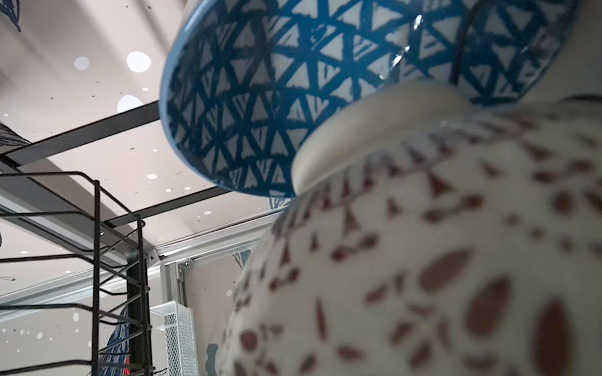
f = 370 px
Q: The dark blue geometric bowl at (346, 44) and the spot at (530, 31): which is further from the camera?
A: dark blue geometric bowl at (346, 44)
